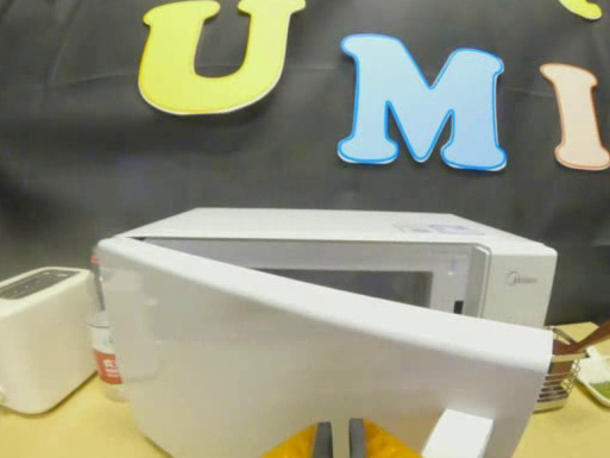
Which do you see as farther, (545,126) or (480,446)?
(545,126)

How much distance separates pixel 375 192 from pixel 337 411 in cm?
62.4

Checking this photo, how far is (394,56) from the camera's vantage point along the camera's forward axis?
2.344 feet

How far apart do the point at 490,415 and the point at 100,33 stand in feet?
3.21

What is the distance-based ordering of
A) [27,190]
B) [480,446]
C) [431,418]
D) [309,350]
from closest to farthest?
[480,446]
[431,418]
[309,350]
[27,190]

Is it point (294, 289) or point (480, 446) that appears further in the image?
point (294, 289)

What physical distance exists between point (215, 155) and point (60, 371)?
51.3cm

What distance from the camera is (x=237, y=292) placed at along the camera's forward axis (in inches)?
7.29

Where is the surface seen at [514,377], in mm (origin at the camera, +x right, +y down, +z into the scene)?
(75, 61, 112)

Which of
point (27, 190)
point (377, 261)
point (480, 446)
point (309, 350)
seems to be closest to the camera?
point (480, 446)

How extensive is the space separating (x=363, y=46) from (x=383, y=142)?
0.793 feet

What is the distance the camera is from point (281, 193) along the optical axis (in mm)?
733

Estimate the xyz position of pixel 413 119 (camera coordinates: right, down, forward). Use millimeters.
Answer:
(216, -258, 728)

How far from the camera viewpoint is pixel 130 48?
67.4 cm

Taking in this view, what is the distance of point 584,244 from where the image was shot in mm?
725

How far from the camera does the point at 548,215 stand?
73.0cm

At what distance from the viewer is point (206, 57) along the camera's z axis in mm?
697

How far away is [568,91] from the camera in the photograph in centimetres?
72.3

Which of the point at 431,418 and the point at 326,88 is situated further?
the point at 326,88

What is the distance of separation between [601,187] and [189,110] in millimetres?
956

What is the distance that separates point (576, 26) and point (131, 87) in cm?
115.0

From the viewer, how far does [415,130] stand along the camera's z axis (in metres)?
0.73

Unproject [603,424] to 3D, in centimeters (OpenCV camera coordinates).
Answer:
(41.2, 30.6, 33.9)
